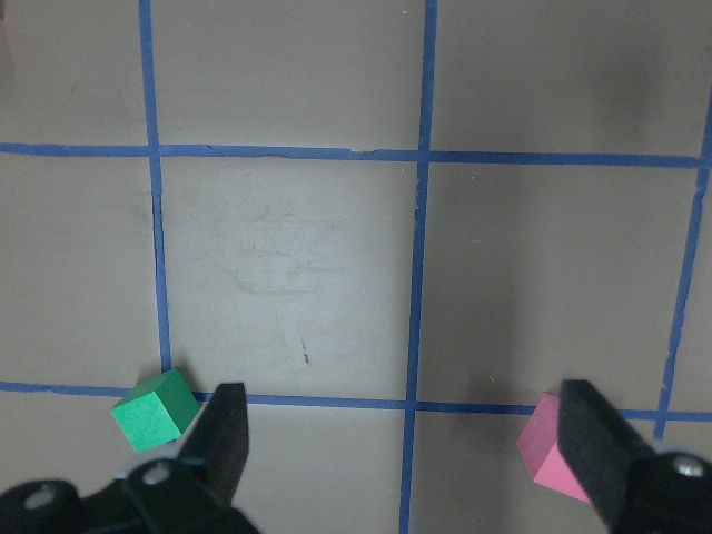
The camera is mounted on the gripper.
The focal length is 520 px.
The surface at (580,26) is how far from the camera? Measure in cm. 42.3 centimetres
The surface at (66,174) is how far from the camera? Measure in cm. 47.0 centimetres
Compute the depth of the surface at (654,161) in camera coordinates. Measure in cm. 44.3 centimetres
